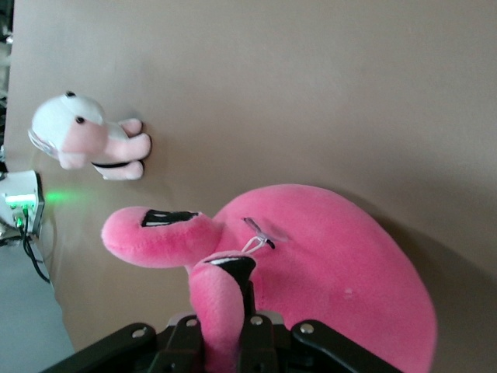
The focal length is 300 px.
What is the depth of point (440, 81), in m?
0.249
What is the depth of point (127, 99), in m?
0.611
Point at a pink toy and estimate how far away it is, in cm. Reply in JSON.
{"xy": [70, 128], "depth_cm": 44.4}
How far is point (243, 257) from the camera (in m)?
0.151
